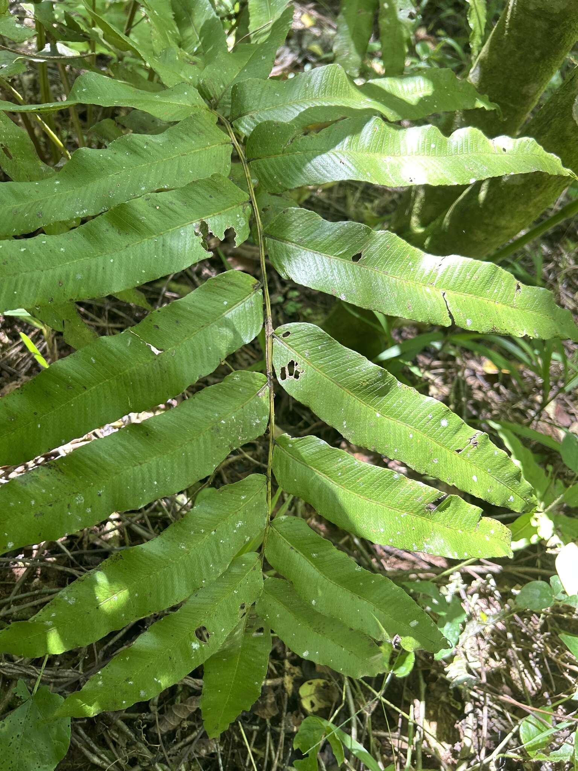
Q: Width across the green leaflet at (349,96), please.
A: 3.4cm
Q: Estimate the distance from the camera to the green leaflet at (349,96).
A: 45.1cm
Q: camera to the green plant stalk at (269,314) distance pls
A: 41.9cm
